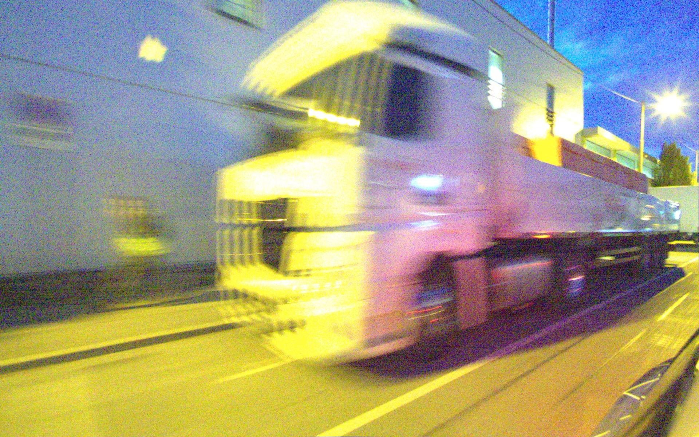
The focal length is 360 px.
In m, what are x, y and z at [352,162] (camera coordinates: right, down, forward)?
(0.07, -0.45, 3.24)

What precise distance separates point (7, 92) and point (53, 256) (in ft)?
9.63

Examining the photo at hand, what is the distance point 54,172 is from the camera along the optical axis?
6891 mm

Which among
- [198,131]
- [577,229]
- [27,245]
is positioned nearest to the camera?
[577,229]

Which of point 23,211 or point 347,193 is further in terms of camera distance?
point 23,211

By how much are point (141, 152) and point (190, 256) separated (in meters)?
2.45

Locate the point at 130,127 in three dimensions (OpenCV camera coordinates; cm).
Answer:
(-454, -177, 766)

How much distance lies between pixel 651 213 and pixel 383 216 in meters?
10.3

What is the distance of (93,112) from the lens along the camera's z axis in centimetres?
727

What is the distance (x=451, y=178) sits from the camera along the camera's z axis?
13.0 ft

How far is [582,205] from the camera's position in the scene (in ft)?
20.5

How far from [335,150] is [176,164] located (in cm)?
640

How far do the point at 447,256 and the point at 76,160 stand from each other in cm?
722

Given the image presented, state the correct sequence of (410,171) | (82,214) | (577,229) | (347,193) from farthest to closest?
(82,214) → (577,229) → (410,171) → (347,193)

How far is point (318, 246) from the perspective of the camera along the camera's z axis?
10.6 ft

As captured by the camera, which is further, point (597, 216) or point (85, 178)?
point (85, 178)

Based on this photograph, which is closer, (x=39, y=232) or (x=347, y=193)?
(x=347, y=193)

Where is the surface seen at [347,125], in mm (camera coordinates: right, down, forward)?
(20, -756, 3184)

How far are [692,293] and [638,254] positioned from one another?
2.18 meters

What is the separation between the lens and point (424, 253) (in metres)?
4.26

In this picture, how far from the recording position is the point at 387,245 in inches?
132

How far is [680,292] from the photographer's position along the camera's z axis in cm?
745

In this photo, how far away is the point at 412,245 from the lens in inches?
139
